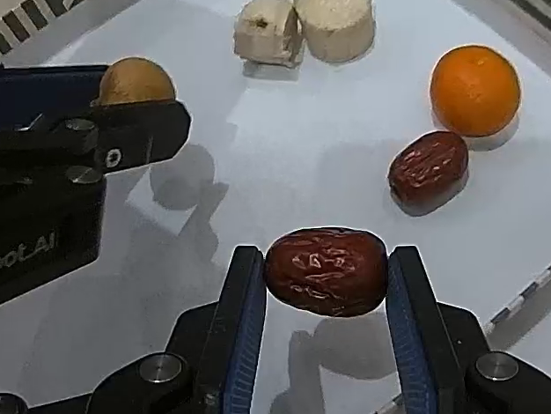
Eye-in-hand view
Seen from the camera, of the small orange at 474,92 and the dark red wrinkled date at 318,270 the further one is the small orange.
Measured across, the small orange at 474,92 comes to 1.2 inches.
